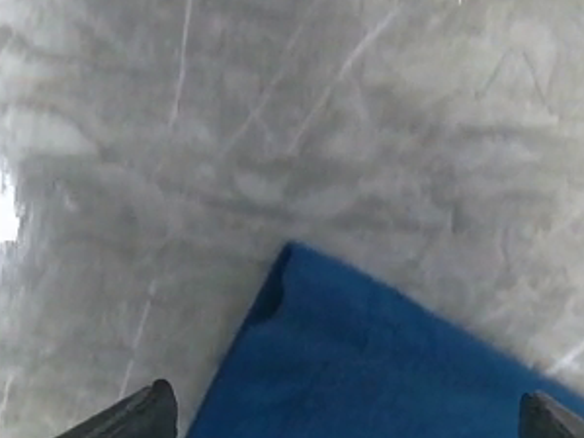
From where this photo was taken, how far away is the surface at 313,358? (Unit: inches) A rough figure will do. Tell me briefly. Answer: Somewhere near 7 in.
What's the distance from my viewpoint to the surface at 90,216? (Unit: inches) A rough figure will do. Tell me briefly. Answer: Roughly 6 in.
Find the depth of the surface at 106,288. (Unit: inches) A rough figure will do. Tell me briefly. Answer: I'd estimate 6 in.
Give me the range from the camera to the surface at 116,268. (Unit: inches) A rough figure will do. Tell me briefly. Answer: Its depth is about 6 in.
Looking at this photo, what's the depth of the surface at 286,341? (Unit: inches) A rough figure will do. Tell me briefly. Answer: It's 7 in away.
Verify: the surface at 336,411 has smaller depth from the camera than the surface at 26,102. Answer: Nope
how far between the surface at 26,102 and the surface at 313,358
(Unit: inches) A rough figure will do. Tell me briefly. Answer: 3 in
How long would a straight line from the surface at 286,341 to the surface at 336,411 be? (Unit: inches) A rough figure will do. Tell me briefly. Answer: About 1 in apart.
